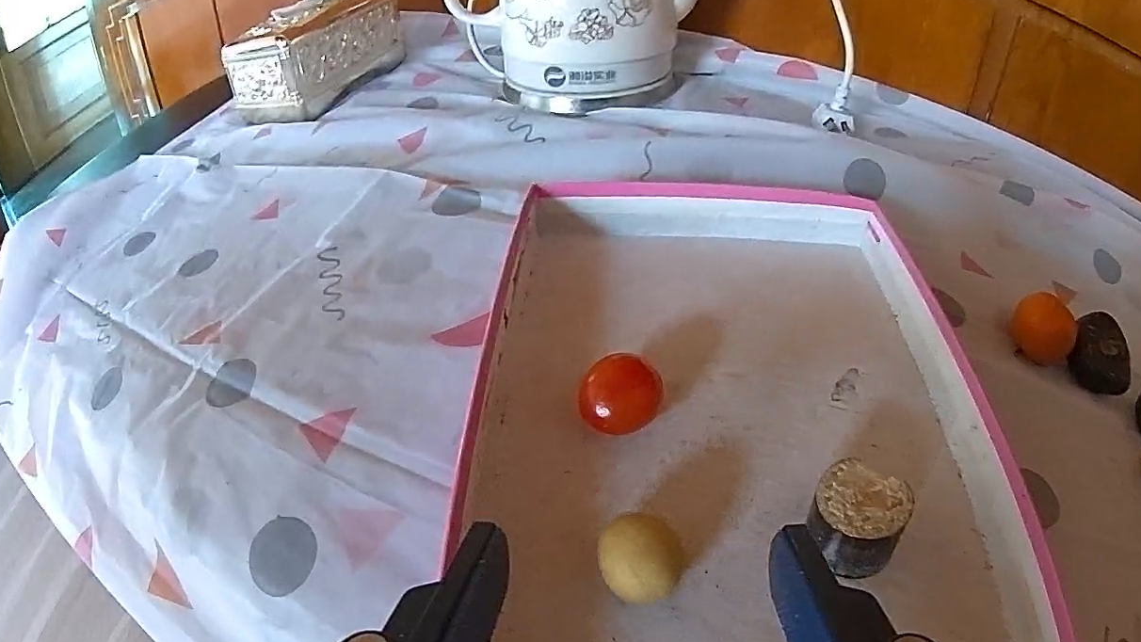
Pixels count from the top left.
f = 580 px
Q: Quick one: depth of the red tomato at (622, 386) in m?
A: 0.202 metres
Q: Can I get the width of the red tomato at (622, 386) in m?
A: 0.030 metres
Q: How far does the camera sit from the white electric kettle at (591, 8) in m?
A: 0.363 metres
